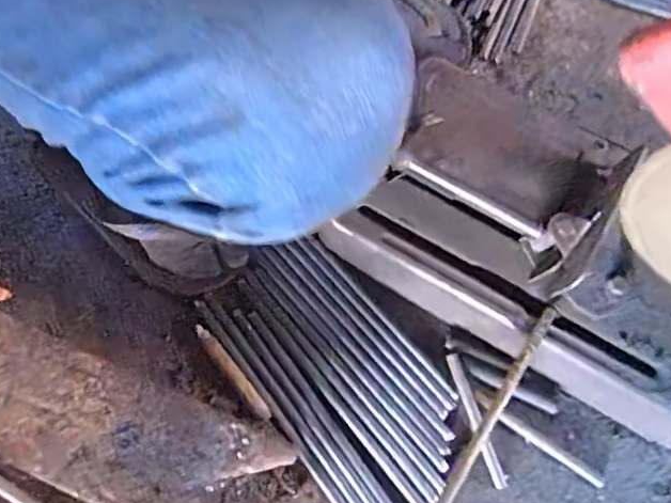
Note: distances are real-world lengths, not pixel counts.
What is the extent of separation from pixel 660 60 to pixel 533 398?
442 millimetres

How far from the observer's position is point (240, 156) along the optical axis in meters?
0.213

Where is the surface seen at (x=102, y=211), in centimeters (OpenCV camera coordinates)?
(-26.9, -4.5, 65.7)

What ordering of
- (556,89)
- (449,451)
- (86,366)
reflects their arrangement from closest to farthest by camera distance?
(86,366)
(449,451)
(556,89)

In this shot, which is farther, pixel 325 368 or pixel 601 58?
pixel 601 58

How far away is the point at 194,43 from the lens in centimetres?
20.1

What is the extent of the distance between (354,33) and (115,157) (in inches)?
4.30

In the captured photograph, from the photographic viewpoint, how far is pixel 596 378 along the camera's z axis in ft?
2.083

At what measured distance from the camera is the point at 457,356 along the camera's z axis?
0.666 m

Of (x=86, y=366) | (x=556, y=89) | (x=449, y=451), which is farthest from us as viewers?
(x=556, y=89)

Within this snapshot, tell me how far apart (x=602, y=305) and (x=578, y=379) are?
0.262ft

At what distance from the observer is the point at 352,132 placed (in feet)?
0.715

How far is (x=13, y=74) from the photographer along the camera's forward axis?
24.4cm

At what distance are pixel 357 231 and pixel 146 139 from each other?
43.6 cm

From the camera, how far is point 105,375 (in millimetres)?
563

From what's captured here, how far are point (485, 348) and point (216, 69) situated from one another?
52.5 cm

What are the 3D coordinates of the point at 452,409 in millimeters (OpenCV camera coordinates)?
(121, 167, 651)

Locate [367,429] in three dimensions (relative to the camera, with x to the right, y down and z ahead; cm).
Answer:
(3.0, 18.5, 63.2)

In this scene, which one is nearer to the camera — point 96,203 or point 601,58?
point 96,203

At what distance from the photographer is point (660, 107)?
322 millimetres

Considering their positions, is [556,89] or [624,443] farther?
[556,89]

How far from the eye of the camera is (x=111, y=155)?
0.793 ft

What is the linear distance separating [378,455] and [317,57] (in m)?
0.507
